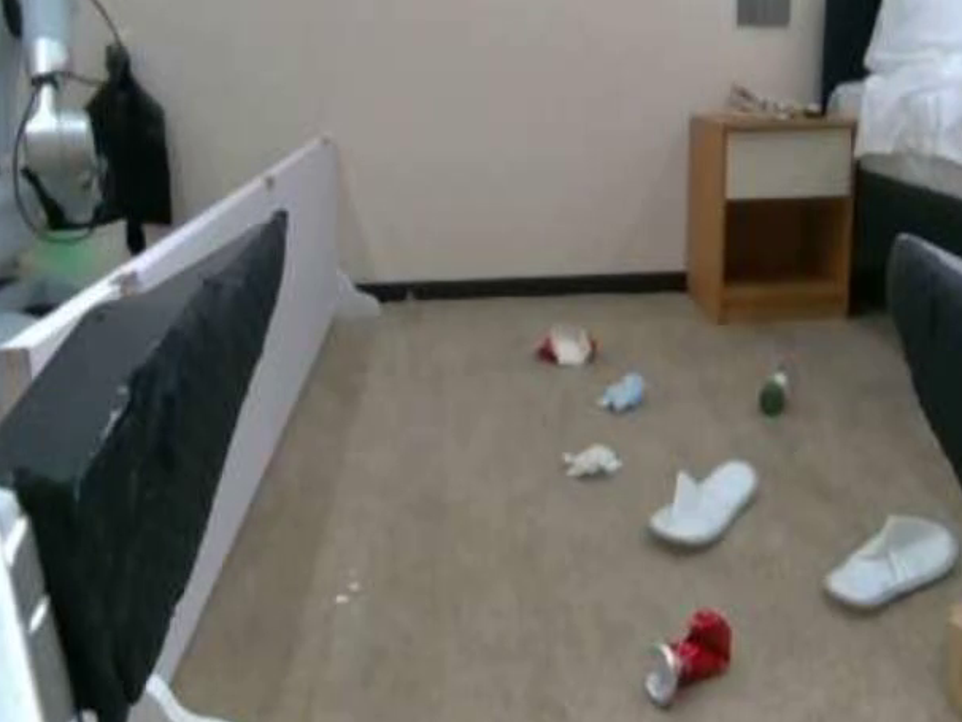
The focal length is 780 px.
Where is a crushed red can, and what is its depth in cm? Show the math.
Location: (699, 656)
Endpoints: (647, 694), (729, 626)
Apparent size = √((729 − 647)² + (694 − 626)²) = 107 px
Real size ≈ 13.0 cm
Distance from the camera = focal length × real size / apparent size = 780 × 13.0 / 107 = 94.8 cm
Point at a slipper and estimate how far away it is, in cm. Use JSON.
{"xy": [910, 553], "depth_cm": 119.0}
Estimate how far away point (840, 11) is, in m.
2.388
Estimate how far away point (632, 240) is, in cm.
252.4
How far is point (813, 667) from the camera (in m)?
1.016
